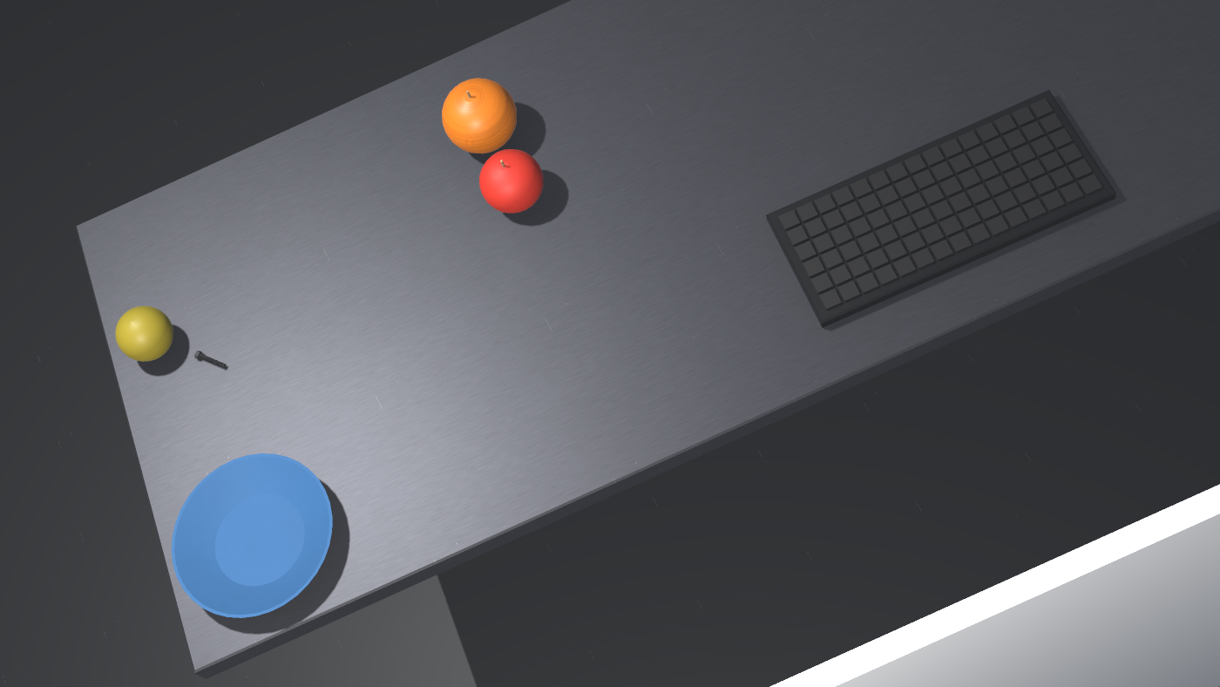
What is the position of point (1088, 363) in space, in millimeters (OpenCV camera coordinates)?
(716, 31, 2273)

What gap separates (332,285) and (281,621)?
0.349 metres

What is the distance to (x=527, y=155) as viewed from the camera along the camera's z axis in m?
1.524

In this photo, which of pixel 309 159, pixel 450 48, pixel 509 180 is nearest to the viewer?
pixel 509 180

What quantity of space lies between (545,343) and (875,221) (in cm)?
34.0

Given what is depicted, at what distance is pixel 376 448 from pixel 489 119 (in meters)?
0.349

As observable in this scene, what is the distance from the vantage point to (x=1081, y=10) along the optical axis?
152.4 cm

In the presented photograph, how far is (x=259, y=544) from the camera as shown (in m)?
1.457

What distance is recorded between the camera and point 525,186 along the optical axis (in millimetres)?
1510

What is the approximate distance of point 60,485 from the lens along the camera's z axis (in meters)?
2.532

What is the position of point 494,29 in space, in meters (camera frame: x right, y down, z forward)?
(-0.208, -0.566, 2.741)

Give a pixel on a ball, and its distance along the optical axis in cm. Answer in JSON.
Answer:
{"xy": [144, 333], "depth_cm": 152.3}

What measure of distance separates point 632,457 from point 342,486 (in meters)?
0.284

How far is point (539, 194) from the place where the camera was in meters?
1.535

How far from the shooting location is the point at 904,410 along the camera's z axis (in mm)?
2299

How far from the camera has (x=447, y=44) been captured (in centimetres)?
274.7

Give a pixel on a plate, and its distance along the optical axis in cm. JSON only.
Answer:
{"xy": [252, 535], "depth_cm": 146.2}

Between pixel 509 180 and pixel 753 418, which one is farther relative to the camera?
pixel 509 180

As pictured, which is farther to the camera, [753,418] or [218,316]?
[218,316]
